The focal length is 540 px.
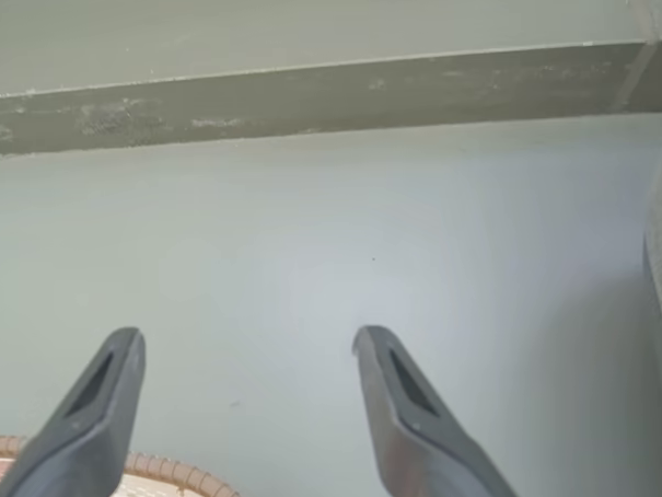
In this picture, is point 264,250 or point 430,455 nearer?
point 430,455

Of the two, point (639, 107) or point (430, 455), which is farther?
point (639, 107)

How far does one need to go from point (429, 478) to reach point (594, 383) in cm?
33.8

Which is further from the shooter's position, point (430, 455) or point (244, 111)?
point (244, 111)

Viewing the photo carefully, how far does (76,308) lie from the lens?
0.424 meters

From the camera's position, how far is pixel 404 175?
47.2 cm

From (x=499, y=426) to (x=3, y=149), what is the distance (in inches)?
20.28

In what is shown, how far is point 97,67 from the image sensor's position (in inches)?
18.32

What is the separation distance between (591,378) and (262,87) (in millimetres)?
326

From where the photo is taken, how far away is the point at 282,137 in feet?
1.652

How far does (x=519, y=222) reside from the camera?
44.1cm

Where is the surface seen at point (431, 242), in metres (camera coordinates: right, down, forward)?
(0.076, -0.004, 0.437)

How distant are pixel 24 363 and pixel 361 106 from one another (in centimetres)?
35.7

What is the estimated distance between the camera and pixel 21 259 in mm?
453

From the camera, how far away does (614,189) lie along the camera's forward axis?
1.481 feet

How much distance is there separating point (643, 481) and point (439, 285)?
171 mm

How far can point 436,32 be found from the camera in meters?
0.454

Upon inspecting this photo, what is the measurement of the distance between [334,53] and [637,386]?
32.1 cm

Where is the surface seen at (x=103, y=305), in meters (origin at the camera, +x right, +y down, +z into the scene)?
(-0.189, 0.047, 0.424)

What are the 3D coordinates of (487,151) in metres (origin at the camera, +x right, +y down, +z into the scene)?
(0.126, -0.078, 0.479)

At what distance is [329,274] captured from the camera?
427 millimetres
